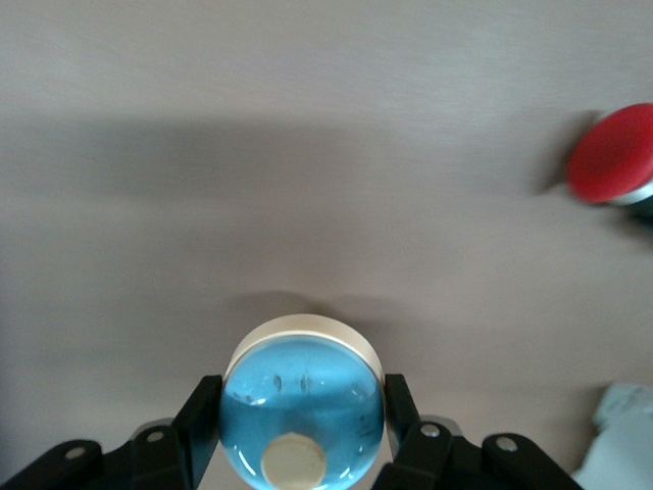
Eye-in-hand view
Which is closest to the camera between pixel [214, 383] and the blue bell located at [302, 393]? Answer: The blue bell located at [302, 393].
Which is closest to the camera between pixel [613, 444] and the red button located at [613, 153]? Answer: The red button located at [613, 153].
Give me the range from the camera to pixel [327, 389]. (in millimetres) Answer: 125 mm.
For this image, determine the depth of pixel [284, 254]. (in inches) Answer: 6.9 in.
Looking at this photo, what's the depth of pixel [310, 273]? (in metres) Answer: 0.178 m.
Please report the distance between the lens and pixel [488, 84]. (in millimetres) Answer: 155 mm.
